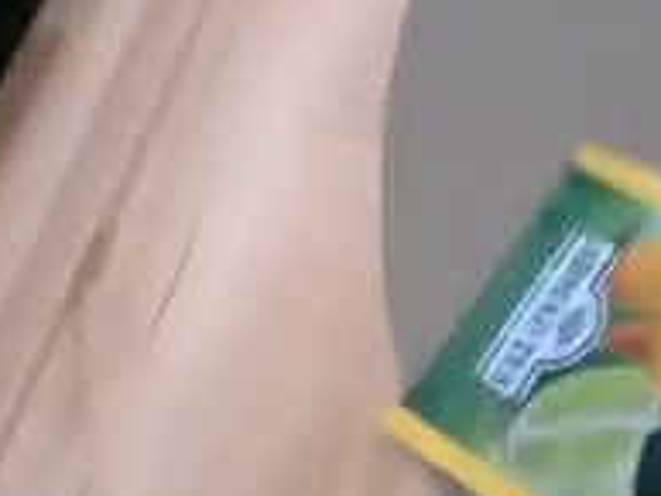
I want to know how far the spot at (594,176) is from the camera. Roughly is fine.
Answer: 20cm
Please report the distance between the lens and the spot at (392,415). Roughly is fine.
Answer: 19cm
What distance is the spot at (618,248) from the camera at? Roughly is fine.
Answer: 19cm
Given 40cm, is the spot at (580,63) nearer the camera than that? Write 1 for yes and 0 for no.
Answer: 1
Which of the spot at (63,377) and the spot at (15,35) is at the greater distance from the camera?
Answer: the spot at (15,35)
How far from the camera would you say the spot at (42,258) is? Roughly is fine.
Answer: 27cm
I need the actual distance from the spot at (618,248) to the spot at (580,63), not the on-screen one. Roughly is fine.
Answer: 5cm
